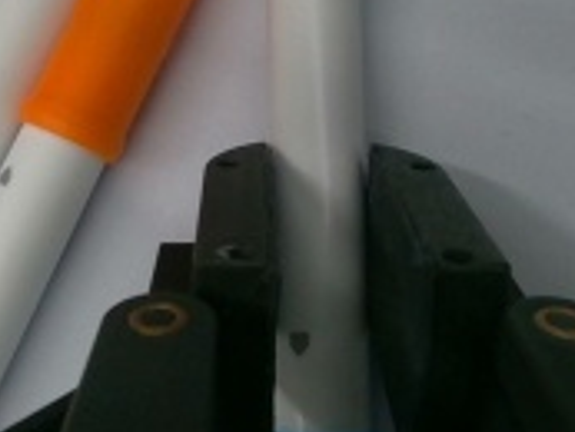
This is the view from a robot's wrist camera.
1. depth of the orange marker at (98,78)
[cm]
10.9 centimeters
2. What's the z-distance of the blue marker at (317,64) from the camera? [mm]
96 millimeters
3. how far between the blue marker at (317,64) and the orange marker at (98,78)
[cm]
3.6 centimeters
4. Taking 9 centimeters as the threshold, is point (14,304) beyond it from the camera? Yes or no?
Yes
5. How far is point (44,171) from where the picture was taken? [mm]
108 millimeters
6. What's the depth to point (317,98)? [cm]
9.5 centimeters
